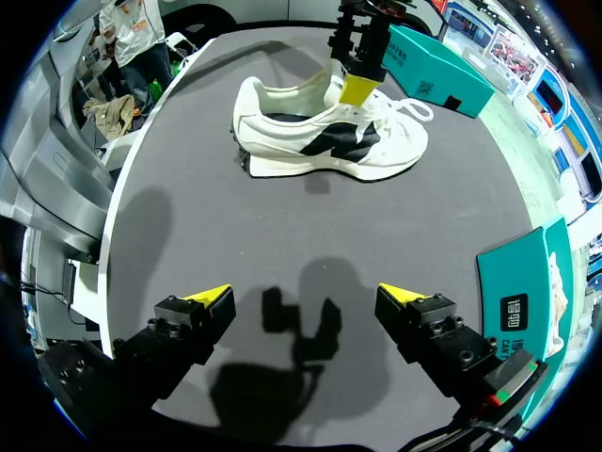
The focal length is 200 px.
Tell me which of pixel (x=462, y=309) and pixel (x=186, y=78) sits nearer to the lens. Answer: Pixel (x=462, y=309).
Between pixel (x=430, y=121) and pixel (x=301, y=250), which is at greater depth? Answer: Pixel (x=430, y=121).
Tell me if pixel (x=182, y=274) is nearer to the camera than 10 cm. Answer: No.
